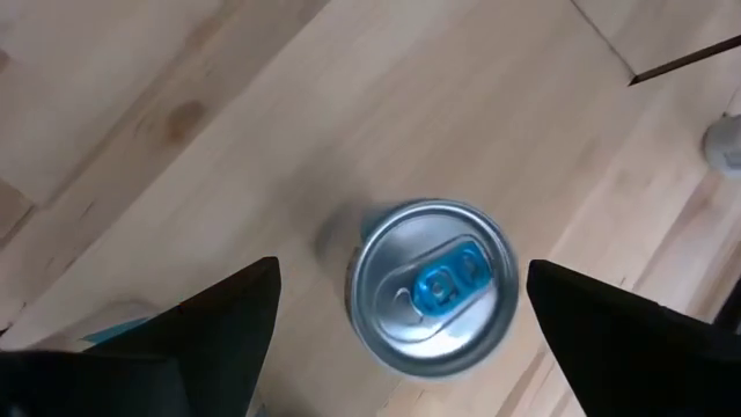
What does the can at (433, 282) measure across (centimeters)? -> 5.4 cm
